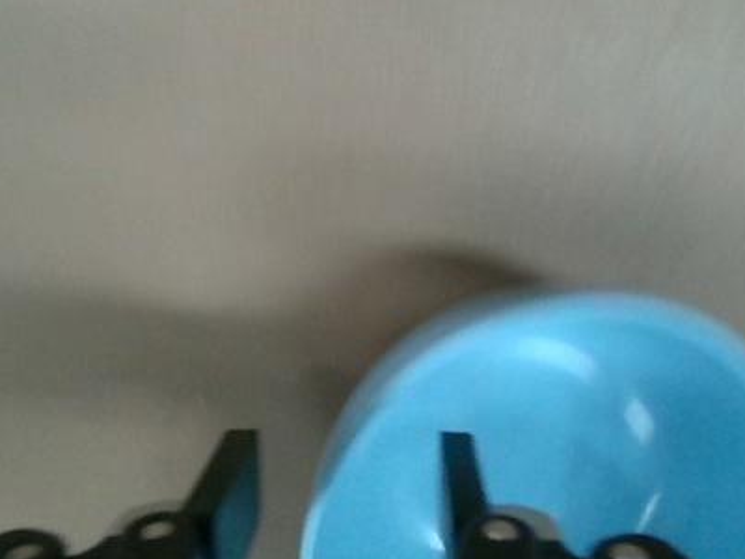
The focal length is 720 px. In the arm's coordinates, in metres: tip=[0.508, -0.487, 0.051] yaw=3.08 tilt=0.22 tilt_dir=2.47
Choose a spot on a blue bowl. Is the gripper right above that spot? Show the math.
Blue bowl: pixel (619, 414)
Spot straight below the gripper: (325, 402)
Gap right in the picture ≈ 0.082 m
Gap up in the picture ≈ -0.002 m
Picture right, in the arm's axes = (cos(yaw), sin(yaw)) = (cos(3.08), sin(3.08)) = (-0.998, 0.062)
Picture up, in the arm's axes = (-sin(yaw), cos(yaw)) = (-0.062, -0.998)
Move = gap right × picture right + gap up × picture up = 0.082 × (-0.998, 0.062) + (-0.002) × (-0.062, -0.998) = (-0.082, 0.007) m
New position = tip + move = (0.508, -0.487) + (-0.082, 0.007) = (0.426, -0.480) m
Distance to move = √((-0.082)² + 0.007²) = 0.082 m
Lined up (within 0.02 m)? 0.082 ≥ 0.02, so no
